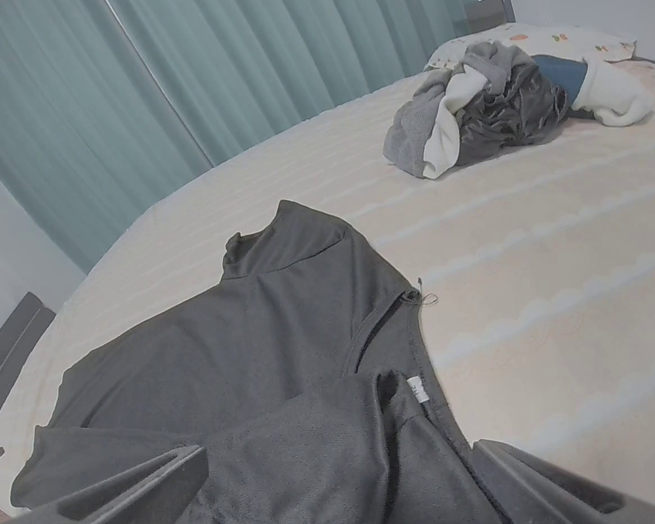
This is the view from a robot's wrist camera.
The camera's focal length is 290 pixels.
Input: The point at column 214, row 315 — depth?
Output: Roughly 33.6 cm
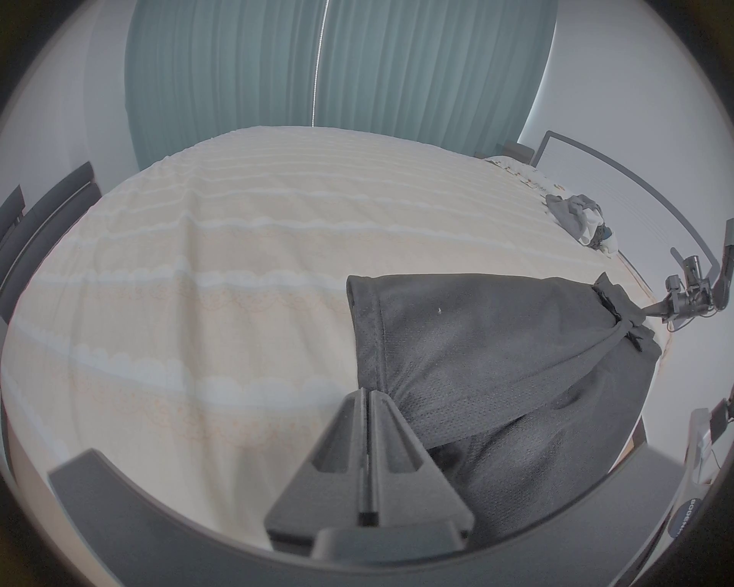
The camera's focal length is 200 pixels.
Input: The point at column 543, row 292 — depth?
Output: Roughly 15.6 cm
